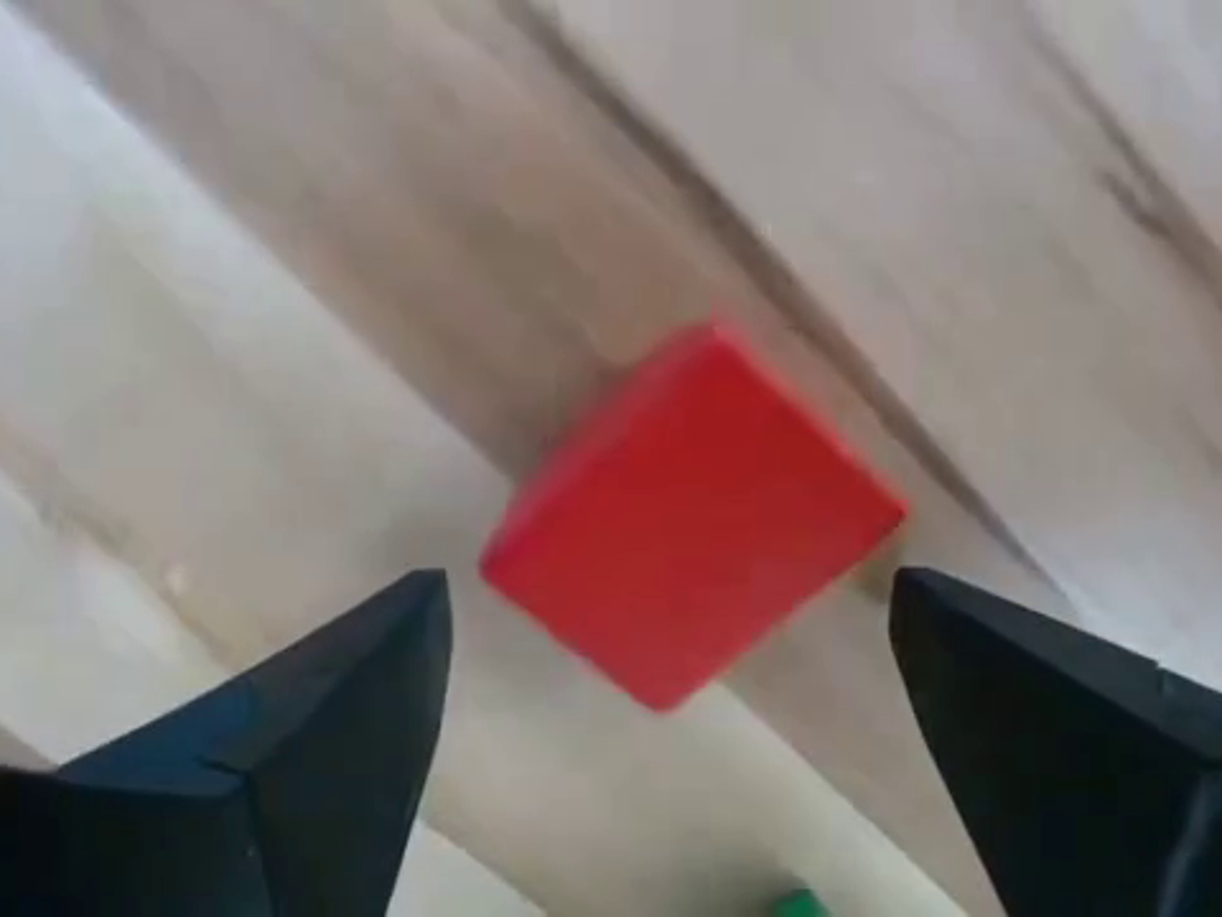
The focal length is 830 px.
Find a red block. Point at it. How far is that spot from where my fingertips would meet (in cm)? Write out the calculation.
Where the fingertips would meet: at (685, 601), depth ≈ 10.9 cm
Red block: at (703, 508), depth ≈ 9.1 cm
Ahead = object depth − fingertip depth = 9.1 − 10.9 = -1.8 cm
Right of the fingertips ≈ 0.0 cm
Down from the fingertips ≈ -1.3 cm
Distance = √(ahead² + right² + down²) = √((-1.8)² + 0.0² + (-1.3)²) = 2.2 cm
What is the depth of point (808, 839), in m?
0.135
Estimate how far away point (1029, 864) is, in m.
0.079
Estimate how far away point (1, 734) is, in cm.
13.4
